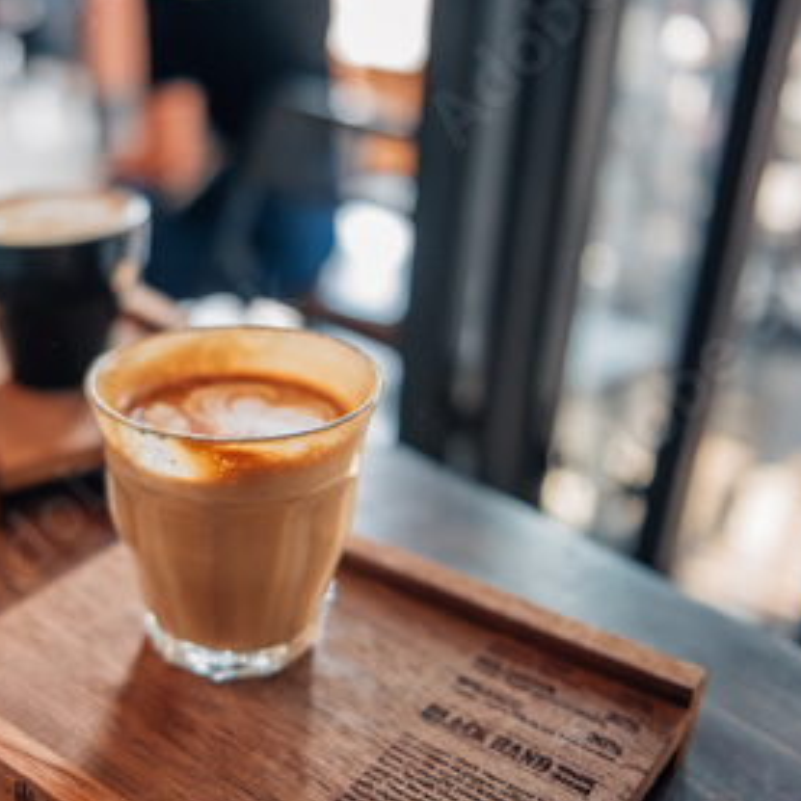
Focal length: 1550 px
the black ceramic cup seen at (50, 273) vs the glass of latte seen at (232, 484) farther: the black ceramic cup
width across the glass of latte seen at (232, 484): 7.1 cm
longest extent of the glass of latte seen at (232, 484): 10.1 cm
